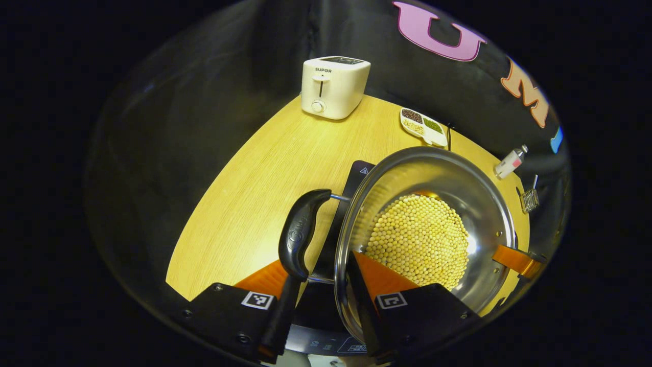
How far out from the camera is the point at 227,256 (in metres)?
0.187

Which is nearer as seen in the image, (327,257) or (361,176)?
(327,257)

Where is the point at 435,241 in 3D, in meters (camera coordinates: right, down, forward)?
(0.145, 0.086, 0.169)

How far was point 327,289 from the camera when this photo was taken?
0.150 m

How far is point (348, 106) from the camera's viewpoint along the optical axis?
34.5 cm

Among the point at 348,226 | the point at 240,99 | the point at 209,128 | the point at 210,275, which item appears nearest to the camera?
the point at 348,226

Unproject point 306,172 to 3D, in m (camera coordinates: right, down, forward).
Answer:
(-0.034, -0.022, 0.284)

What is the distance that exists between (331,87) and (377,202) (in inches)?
11.08

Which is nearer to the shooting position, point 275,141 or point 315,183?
point 315,183

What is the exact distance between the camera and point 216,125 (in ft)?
0.812

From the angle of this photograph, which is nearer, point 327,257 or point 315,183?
point 327,257

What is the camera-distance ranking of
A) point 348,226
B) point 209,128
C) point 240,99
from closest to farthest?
point 348,226 < point 209,128 < point 240,99

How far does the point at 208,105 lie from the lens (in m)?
0.210

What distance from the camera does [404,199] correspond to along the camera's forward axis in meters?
0.196

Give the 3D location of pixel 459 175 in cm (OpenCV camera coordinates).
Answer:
(18.2, -1.4, 16.8)

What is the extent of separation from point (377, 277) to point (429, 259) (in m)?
0.123

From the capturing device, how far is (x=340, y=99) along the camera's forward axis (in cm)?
31.7

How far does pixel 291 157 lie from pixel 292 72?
1.112ft

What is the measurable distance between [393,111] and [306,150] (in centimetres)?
34.6

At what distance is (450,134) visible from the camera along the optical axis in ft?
1.439

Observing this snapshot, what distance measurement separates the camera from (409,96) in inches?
19.32

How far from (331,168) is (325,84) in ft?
0.678

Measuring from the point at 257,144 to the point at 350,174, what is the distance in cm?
21.0
